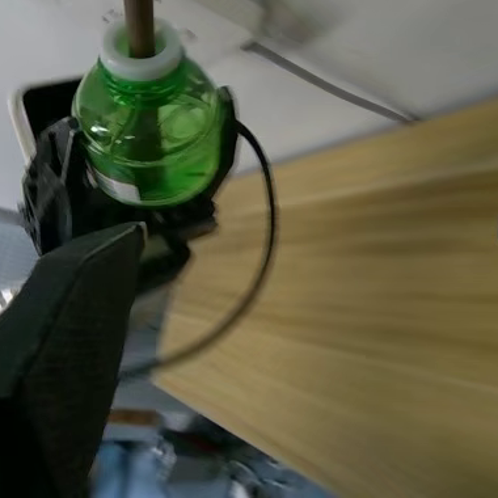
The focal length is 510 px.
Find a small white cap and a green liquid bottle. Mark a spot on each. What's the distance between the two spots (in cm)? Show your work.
Small white cap: pixel (152, 68), depth ≈ 14.1 cm
Green liquid bottle: pixel (148, 114), depth ≈ 15.2 cm
Gap in the image plane ≈ 1.2 cm
Depth gap = 15.2 − 14.1 = 1.1 cm
Straight-line distance = √(gap in the image plane² + depth gap²) = √(1.2² + 1.1²) = 1.6 cm
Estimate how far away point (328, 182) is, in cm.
49.8
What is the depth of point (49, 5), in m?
0.319
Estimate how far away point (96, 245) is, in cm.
8.4
